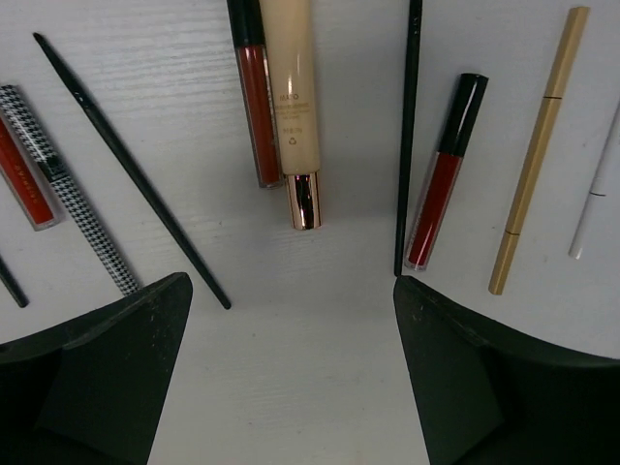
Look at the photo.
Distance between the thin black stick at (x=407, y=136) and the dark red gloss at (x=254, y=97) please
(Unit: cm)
about 7.8 cm
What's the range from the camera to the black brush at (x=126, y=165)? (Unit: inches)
about 7.3 in
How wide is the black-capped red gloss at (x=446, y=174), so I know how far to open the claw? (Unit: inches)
about 0.6 in
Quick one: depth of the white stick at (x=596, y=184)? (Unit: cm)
about 21.1 cm
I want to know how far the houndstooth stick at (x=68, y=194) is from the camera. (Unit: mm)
about 187 mm
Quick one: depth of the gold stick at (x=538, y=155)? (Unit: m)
about 0.199 m
